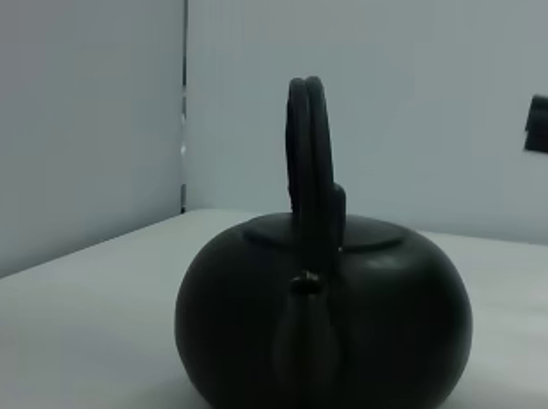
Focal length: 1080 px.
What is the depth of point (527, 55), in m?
0.822
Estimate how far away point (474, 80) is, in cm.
84.3
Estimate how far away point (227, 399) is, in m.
0.466
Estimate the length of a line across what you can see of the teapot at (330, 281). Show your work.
Real span ≈ 11.7 cm
Opposite edges: (232, 227), (467, 356)
Span in the image = √((467 - 232)² + (356 - 227)²) = 268 px
